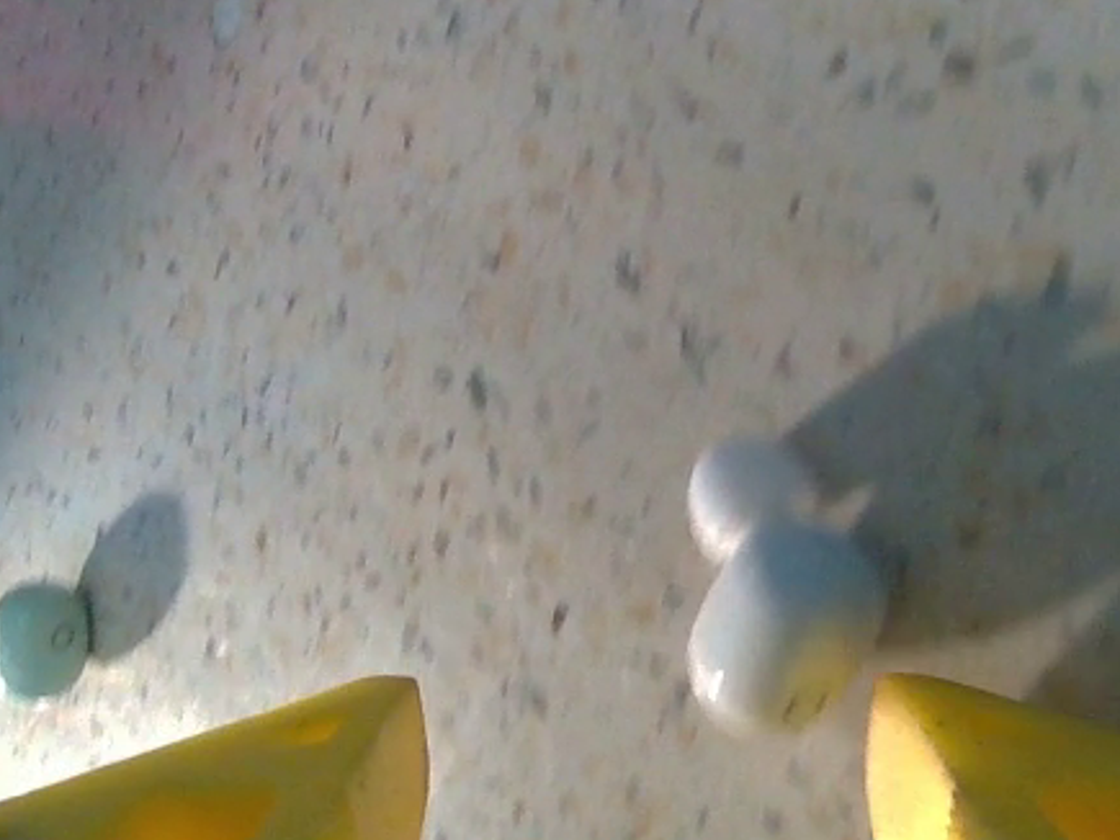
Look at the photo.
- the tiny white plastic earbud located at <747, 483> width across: 13 millimeters.
